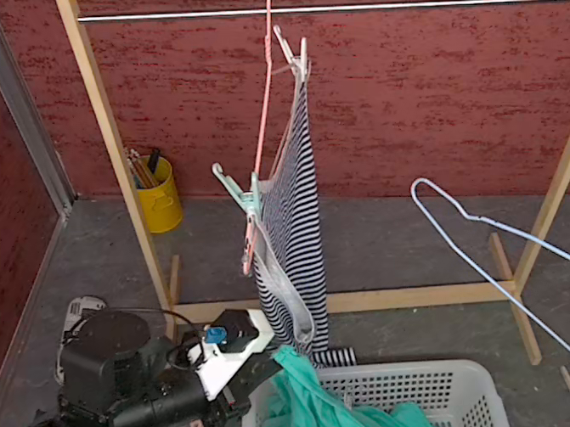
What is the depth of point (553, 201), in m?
0.89
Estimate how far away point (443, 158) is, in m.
1.17
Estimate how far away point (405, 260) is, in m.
1.15
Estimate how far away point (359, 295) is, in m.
1.03
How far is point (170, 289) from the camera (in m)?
1.07
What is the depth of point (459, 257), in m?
0.66
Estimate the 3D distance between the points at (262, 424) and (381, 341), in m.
0.28
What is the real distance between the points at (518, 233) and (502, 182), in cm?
65.2
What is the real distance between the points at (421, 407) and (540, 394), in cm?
20.2
